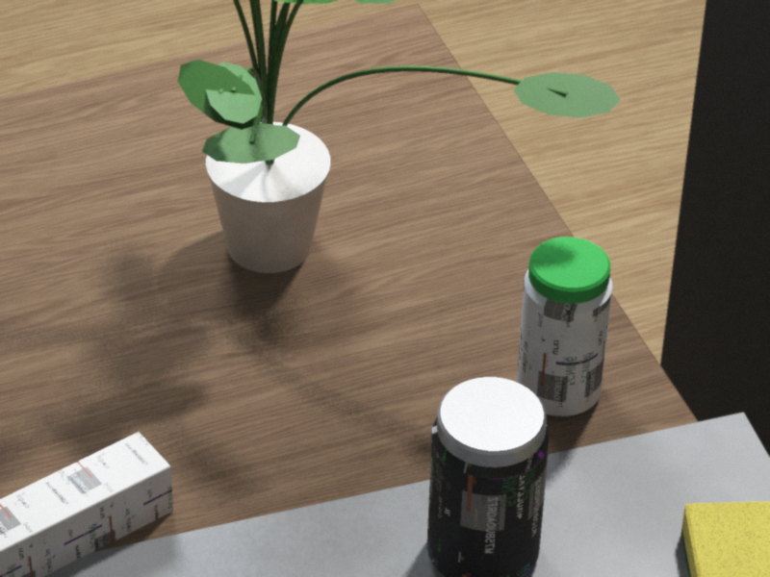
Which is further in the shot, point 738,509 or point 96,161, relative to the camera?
point 96,161

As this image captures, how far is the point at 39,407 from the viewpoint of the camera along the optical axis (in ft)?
6.090

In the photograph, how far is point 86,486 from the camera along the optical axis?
1741 millimetres

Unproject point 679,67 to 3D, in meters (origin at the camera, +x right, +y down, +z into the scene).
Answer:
(0.357, -0.268, 3.218)

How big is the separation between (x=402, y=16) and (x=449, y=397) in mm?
594

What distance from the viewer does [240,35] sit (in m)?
3.249

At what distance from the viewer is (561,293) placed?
5.828 ft

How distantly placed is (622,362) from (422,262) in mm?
177

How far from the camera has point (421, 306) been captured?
1.940 m

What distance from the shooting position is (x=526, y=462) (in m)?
1.666

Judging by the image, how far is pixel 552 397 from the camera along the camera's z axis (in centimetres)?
184.0

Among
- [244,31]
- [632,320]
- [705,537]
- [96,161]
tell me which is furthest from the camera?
[632,320]

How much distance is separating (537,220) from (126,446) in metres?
0.410

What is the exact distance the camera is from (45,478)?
174.5 centimetres

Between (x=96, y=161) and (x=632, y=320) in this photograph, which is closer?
(x=96, y=161)

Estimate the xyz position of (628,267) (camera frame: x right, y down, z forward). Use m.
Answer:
(0.271, -0.023, 2.950)

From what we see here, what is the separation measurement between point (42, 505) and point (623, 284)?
130.6 cm

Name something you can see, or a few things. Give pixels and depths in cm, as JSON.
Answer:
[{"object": "jar", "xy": [565, 324], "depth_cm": 179.1}]
